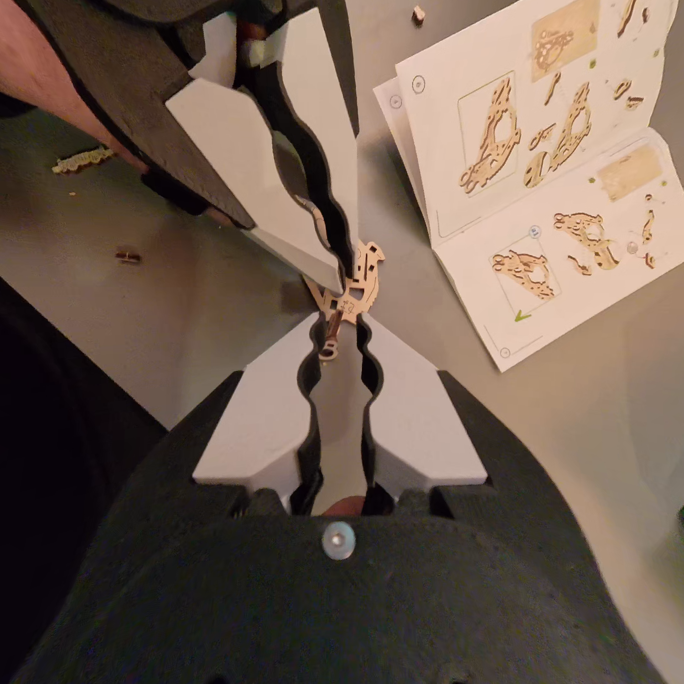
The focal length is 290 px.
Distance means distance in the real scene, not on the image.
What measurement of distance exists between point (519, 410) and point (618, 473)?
0.081m

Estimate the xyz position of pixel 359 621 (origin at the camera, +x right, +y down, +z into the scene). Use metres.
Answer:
(0.002, 0.040, 0.041)

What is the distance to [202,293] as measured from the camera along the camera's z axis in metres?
0.166

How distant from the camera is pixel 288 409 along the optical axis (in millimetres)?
79

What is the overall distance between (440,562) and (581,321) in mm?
200

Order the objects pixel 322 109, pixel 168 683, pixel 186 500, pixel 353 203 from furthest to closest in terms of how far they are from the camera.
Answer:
pixel 353 203
pixel 322 109
pixel 186 500
pixel 168 683

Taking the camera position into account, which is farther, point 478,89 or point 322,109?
point 478,89

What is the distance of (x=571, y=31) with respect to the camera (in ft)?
0.460

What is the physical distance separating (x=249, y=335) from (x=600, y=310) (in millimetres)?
222

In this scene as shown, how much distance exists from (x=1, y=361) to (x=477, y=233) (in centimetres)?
28.4

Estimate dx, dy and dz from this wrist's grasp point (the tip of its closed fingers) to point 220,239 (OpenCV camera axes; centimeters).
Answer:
(-7.1, -4.5, 1.4)

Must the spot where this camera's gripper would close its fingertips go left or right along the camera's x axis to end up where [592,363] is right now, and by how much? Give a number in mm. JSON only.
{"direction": "right", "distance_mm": 161}

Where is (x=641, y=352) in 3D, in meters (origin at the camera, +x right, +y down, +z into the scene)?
(0.196, 0.007, 0.188)

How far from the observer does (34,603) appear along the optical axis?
0.151m

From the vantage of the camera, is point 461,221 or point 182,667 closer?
point 182,667

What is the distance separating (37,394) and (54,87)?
0.514ft

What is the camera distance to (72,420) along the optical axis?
0.547 ft

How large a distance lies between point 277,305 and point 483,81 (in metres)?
0.152

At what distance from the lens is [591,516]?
18.8 cm

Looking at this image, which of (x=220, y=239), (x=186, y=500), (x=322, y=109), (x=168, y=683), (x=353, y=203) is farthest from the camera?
(x=220, y=239)

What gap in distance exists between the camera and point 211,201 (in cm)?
9.5

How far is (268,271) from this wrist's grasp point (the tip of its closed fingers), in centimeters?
5.4

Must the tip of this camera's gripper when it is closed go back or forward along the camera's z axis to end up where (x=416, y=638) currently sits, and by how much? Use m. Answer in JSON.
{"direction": "back", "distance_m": 0.113}

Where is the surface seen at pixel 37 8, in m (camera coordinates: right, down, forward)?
(-0.065, -0.071, 0.061)

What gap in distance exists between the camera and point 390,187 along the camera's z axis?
17.4cm

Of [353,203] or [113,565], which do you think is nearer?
[113,565]

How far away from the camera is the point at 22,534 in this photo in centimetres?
14.8
